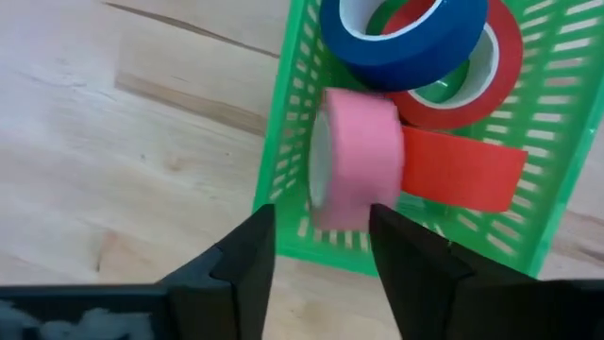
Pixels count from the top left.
Q: If the photo is rotated 180 degrees, on which side of the red roll seen at x=462, y=170 does the pink tape roll seen at x=354, y=170 appear, right or left?
A: right
Q: Sorting the pink tape roll seen at x=354, y=170 and the red roll seen at x=462, y=170 by pixel x in ascending order, which comes first, the red roll seen at x=462, y=170 or the pink tape roll seen at x=354, y=170?
A: the pink tape roll
